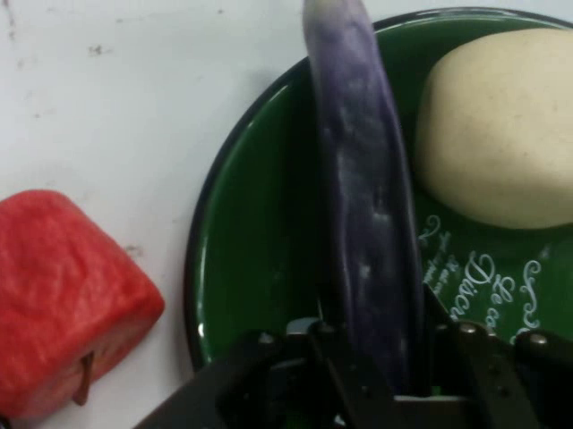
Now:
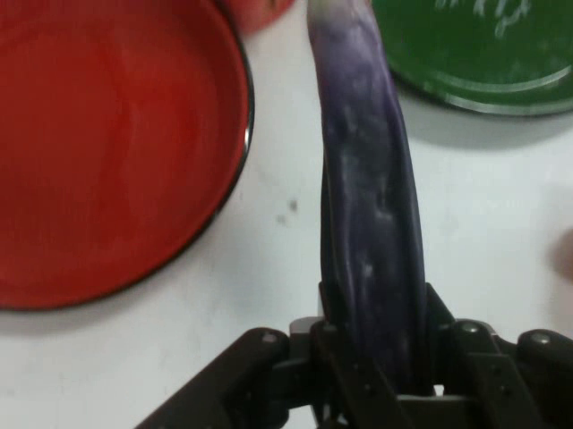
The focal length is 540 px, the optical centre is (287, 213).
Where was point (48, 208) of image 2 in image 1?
out of view
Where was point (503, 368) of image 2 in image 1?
on the gripper
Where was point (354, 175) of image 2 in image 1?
moved
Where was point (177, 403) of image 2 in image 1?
on the gripper
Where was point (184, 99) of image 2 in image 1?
out of view
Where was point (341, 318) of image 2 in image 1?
on the gripper
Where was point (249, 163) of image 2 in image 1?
out of view
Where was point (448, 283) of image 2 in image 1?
out of view
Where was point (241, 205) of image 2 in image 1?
out of view
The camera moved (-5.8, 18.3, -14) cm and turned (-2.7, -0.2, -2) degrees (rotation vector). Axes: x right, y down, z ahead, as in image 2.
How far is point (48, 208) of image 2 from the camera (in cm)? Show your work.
Match in image 1: out of view, so can't triangulate
Depth ≈ 32.1 cm
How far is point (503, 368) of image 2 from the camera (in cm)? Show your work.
Match in image 1: it moves with the camera, so can't triangulate
Depth ≈ 10.8 cm
